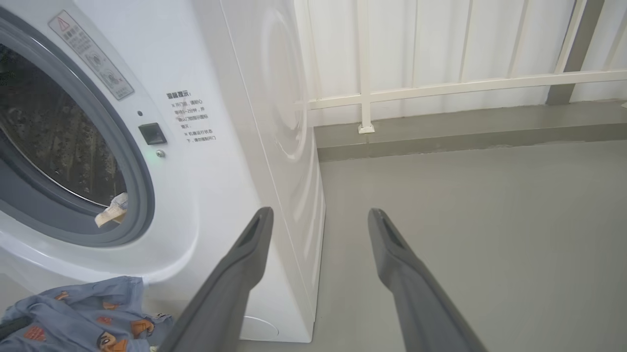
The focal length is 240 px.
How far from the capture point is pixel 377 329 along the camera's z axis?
46.3 cm

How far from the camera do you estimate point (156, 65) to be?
0.182 metres

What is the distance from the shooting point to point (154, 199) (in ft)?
0.966

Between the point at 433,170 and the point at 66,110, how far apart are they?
1.074 metres

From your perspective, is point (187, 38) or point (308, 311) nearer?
point (187, 38)

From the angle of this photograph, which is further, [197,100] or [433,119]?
[433,119]

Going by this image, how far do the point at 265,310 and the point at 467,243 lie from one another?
511 millimetres

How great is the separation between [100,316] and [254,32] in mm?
391

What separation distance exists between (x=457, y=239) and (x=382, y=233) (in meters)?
0.630

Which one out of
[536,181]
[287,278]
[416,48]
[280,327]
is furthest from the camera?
[416,48]

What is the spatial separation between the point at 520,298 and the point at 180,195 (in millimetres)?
624

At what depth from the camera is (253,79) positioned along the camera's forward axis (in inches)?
9.82

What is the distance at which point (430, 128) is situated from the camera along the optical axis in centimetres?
102.0

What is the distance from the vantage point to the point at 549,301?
441mm

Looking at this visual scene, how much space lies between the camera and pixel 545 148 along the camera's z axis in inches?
33.90

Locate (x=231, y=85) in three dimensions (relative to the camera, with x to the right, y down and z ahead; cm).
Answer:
(-7.1, -9.7, 20.7)

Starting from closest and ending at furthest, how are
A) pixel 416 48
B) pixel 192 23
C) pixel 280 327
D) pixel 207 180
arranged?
pixel 192 23 → pixel 207 180 → pixel 280 327 → pixel 416 48

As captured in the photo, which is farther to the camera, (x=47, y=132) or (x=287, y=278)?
(x=47, y=132)

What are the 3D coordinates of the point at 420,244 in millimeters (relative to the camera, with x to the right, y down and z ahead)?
(276, 125, 619)

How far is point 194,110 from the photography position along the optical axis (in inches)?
7.89

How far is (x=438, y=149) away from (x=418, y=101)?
0.890 feet

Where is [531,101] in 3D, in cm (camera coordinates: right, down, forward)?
(96.7, -42.3, 102.4)

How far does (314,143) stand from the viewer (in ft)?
2.118
